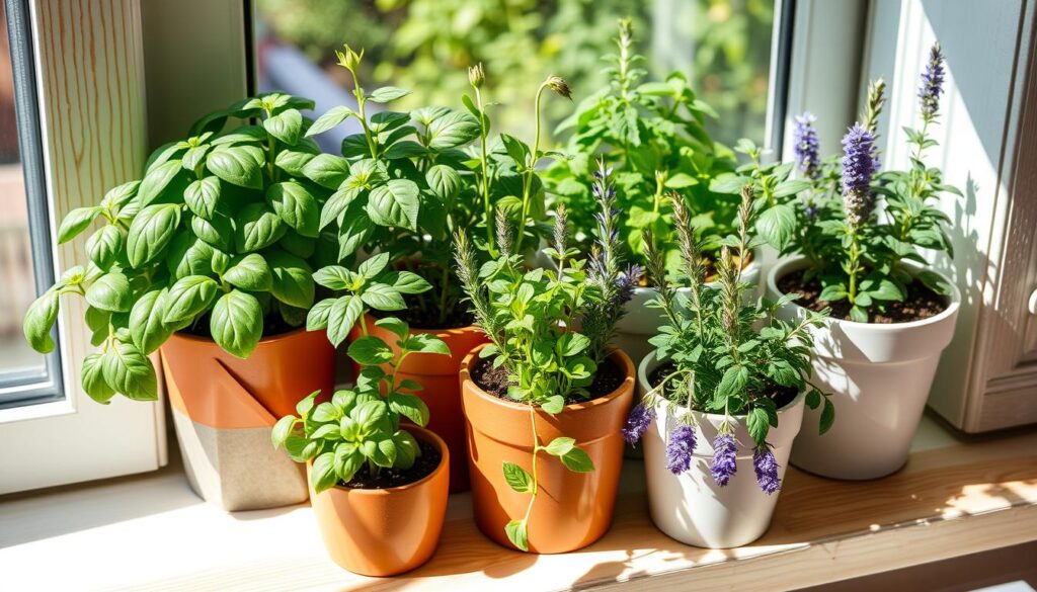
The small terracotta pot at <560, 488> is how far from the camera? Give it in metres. 1.21
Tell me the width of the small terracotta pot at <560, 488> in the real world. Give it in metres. 0.13
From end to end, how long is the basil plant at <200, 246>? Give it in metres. 0.26
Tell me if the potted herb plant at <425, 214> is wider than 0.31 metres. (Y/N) N
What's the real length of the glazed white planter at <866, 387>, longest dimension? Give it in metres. 0.18
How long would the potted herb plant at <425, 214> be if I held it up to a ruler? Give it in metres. 0.31
